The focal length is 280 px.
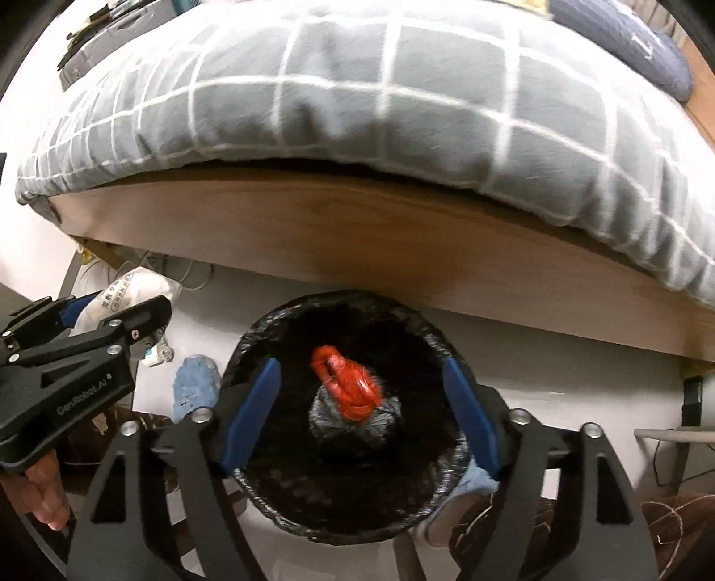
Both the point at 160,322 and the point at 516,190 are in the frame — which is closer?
the point at 516,190

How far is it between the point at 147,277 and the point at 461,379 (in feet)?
0.581

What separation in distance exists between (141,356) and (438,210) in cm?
19.5

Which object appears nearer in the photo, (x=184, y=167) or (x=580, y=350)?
(x=184, y=167)

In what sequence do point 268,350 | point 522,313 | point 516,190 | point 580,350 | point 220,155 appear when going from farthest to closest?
point 580,350 > point 268,350 > point 522,313 > point 220,155 > point 516,190

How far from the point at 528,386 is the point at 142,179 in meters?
0.708

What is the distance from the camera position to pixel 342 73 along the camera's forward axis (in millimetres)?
83

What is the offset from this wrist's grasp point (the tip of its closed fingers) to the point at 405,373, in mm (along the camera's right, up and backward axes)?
(56, -79, -242)

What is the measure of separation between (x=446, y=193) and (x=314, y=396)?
438 millimetres

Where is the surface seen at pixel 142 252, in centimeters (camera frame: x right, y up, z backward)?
(-65.6, 11.6, -61.7)

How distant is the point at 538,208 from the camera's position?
0.104 m

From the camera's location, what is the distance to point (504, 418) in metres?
0.074

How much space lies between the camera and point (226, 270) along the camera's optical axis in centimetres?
60.3

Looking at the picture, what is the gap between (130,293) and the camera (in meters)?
0.118

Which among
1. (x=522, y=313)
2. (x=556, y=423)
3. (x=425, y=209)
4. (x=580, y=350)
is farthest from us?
(x=580, y=350)

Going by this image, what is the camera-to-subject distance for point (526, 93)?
2.85 inches

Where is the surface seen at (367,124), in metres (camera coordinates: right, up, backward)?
(0.001, 0.065, -0.094)

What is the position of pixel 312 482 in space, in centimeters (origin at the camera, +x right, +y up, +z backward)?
(-6.9, -25.5, -29.8)

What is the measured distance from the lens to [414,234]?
18.0 cm

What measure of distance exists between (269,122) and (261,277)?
531 mm

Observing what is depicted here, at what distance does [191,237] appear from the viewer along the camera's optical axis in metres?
0.262

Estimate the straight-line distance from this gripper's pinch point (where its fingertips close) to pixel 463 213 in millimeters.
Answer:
100

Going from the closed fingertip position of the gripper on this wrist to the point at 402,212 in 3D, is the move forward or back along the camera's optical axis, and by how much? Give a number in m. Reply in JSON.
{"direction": "forward", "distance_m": 0.031}

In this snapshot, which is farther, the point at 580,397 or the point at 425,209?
the point at 580,397

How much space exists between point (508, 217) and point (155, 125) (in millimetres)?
209

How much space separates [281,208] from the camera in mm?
183

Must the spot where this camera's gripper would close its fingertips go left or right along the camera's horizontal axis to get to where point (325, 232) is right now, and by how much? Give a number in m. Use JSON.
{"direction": "left", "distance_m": 0.030}
